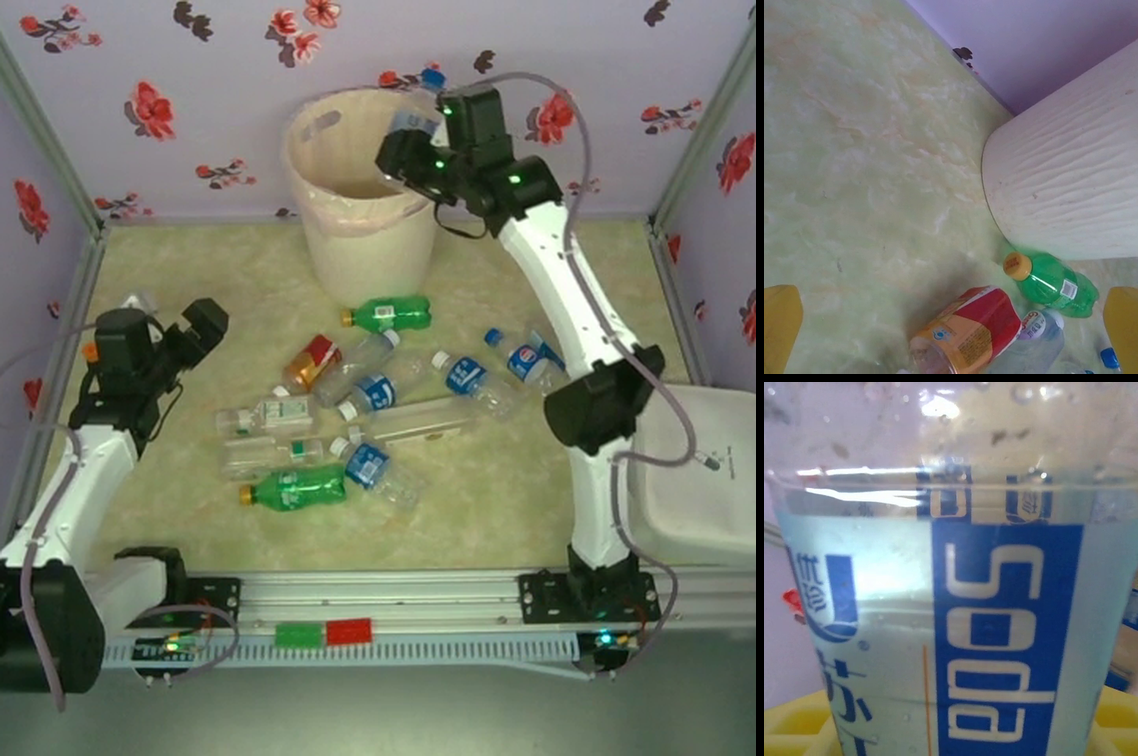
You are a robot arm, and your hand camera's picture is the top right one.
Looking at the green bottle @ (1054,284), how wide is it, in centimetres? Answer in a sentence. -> For the green bottle @ (1054,284), the width is 5.8 cm.
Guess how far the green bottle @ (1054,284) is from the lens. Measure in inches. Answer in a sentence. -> From the lens, the green bottle @ (1054,284) is about 14.2 in away.
